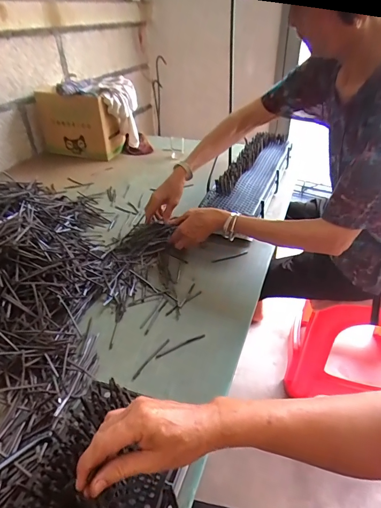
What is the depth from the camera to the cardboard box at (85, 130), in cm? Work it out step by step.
Edges: (39, 125), (125, 137)
Physical size across the line of sight ≈ 35.8 cm
Apparent size = √((125 - 39)² + (137 - 125)²) = 87 px
Focal length ≈ 350 px
Depth = focal length · physical size / apparent size = 350 · 35.8 / 87 = 144.0 cm
